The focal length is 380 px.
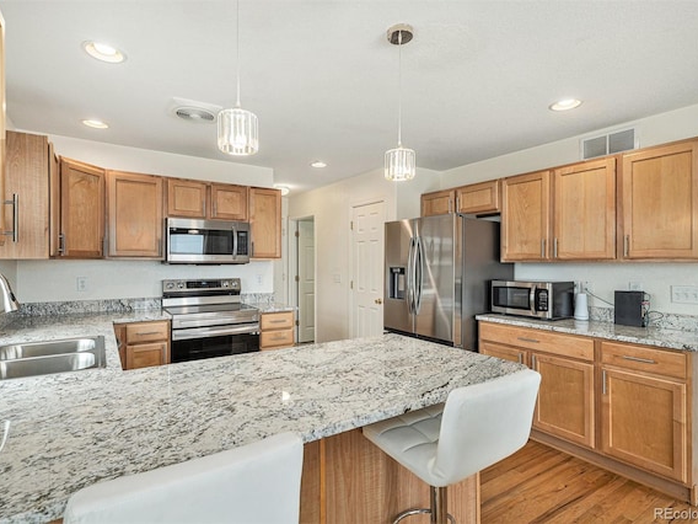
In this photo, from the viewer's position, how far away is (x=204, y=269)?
12.6 ft

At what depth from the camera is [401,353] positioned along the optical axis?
5.87ft

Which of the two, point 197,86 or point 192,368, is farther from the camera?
point 197,86

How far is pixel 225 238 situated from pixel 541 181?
9.28 ft

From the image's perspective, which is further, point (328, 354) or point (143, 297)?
point (143, 297)

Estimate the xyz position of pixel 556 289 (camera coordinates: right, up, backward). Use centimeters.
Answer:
(163, -22, -301)

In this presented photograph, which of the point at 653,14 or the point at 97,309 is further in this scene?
the point at 97,309

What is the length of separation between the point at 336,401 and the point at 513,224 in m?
2.73

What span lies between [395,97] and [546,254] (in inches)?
69.5

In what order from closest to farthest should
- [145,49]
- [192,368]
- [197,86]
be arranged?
1. [192,368]
2. [145,49]
3. [197,86]

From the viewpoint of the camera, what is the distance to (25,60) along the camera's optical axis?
1.97m

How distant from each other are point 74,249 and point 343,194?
10.0 ft

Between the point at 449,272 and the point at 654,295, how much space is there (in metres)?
1.43

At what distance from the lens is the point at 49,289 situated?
125 inches

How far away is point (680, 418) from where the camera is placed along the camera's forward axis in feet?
7.12

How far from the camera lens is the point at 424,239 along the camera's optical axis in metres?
3.46

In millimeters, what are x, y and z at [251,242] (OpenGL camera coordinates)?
(-974, 189, -3720)

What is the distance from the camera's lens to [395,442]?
1284 mm

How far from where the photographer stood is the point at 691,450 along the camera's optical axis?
84.7 inches

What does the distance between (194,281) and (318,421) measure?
310 cm

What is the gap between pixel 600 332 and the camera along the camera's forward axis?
255cm

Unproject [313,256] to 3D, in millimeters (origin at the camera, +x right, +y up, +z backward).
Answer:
(-579, 90, -6168)

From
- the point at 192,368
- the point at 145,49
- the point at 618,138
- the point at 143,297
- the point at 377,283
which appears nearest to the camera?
the point at 192,368
